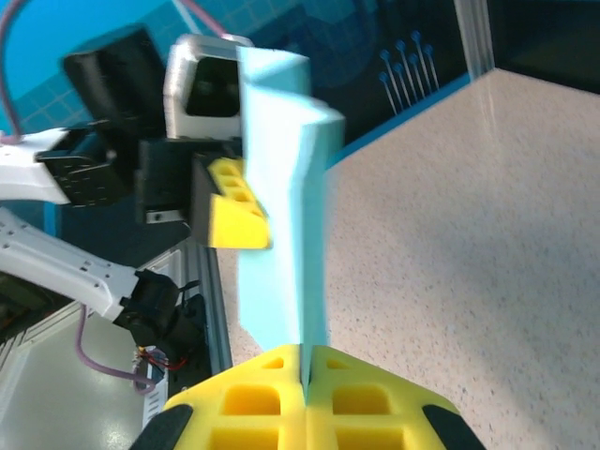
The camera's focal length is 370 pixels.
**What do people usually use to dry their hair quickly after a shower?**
A hair dryer

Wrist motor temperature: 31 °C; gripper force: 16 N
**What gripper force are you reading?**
16 N

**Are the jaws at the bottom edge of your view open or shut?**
Shut, or nearly so

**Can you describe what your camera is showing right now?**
A light blue, sheet-like item is held up between yellow gripper fingers above a speckled surface, with another robot arm on the left.

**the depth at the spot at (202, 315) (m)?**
Around 0.627 m.

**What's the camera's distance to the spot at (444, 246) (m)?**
Around 0.514 m.

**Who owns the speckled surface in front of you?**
I can't tell who owns it from a photo.

